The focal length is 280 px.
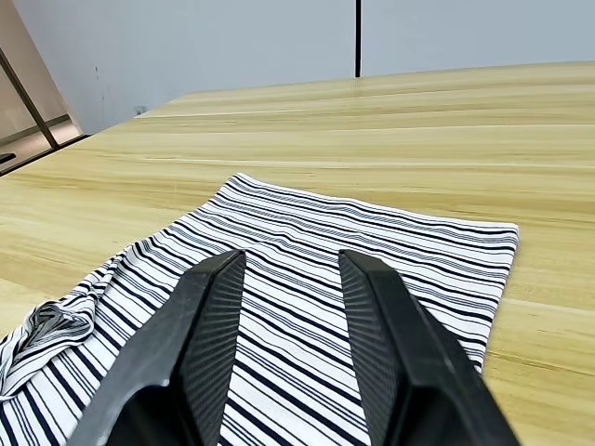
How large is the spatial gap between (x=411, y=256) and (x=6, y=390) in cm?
30.6

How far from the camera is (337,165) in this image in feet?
1.270

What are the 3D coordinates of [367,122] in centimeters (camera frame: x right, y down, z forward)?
(12.5, -20.7, 50.3)

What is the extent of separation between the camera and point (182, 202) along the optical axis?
0.370 m

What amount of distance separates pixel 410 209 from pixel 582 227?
13.6 cm

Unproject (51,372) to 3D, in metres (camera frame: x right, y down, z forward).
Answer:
(-0.170, 0.093, 0.193)

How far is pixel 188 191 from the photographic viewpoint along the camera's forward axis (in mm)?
389

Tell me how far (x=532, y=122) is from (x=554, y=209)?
0.758 ft

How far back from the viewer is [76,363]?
197mm

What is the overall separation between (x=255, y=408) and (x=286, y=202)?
0.719 ft

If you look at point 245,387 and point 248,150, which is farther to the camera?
point 248,150

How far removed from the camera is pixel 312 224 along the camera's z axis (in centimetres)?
28.5

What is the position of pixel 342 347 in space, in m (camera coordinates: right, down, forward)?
(0.028, 0.069, 0.178)

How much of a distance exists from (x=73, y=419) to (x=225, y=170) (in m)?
0.336

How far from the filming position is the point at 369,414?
6.9cm

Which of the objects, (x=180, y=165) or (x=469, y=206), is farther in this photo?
(x=180, y=165)

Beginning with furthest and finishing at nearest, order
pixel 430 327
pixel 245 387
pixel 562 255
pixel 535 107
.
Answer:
pixel 535 107 > pixel 562 255 > pixel 245 387 > pixel 430 327

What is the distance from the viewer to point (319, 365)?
0.561 ft

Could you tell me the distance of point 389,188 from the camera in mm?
322

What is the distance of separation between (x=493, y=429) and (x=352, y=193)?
0.291 meters

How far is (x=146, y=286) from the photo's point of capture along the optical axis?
25.1 centimetres

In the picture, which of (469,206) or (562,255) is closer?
(562,255)

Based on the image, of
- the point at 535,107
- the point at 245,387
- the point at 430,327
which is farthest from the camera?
the point at 535,107
